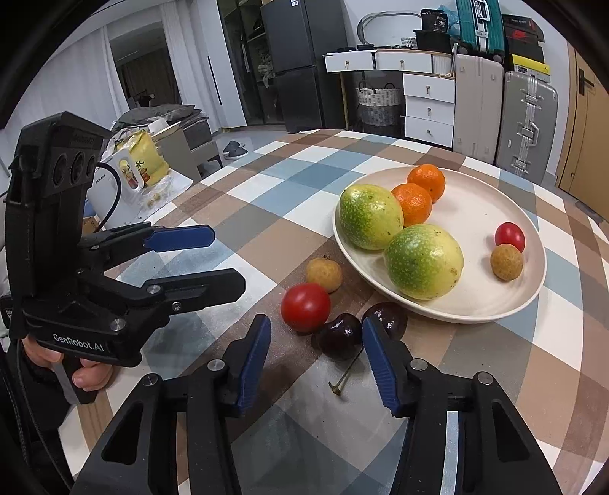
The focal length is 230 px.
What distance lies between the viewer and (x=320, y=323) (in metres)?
0.135

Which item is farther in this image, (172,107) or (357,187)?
(172,107)

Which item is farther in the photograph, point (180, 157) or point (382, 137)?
point (180, 157)

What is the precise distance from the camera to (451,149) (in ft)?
3.966

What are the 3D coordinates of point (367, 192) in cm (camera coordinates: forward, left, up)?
(15.6, -3.6, 5.0)

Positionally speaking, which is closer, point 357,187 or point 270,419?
point 270,419

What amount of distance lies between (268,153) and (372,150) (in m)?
0.192

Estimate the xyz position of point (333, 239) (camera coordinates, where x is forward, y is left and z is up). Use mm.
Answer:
(209, -16, 22)

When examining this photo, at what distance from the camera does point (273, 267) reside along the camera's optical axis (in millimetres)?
196

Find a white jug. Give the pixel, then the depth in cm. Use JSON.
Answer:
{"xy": [133, 175], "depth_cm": 54.2}

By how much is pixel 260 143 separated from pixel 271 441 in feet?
7.727

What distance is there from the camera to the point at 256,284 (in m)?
0.185

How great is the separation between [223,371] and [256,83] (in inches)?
108.07

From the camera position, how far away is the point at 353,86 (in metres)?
1.509

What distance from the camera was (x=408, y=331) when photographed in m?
0.138

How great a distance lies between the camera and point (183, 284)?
0.102m

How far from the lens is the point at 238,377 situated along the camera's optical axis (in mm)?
74

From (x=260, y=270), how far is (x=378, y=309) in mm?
108

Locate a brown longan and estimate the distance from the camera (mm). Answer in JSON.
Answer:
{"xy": [506, 262], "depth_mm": 131}

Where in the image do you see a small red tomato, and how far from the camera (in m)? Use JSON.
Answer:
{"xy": [509, 236], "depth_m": 0.142}

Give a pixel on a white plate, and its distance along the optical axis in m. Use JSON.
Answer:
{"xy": [495, 300], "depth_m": 0.132}
